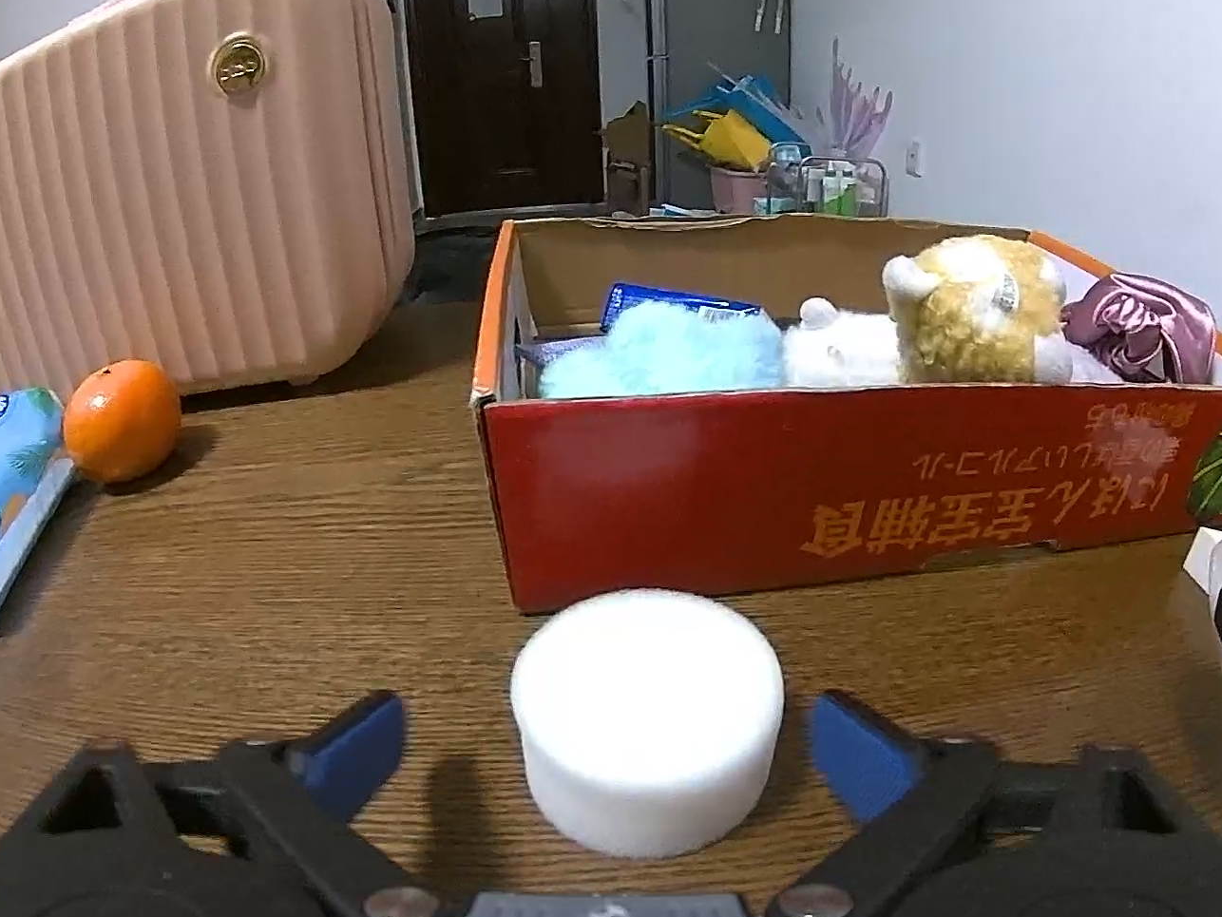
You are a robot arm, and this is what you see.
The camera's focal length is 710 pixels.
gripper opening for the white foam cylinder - 5.5 centimeters.
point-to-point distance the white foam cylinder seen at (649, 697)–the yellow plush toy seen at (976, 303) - 13.8 centimeters.
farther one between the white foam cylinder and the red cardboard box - The red cardboard box.
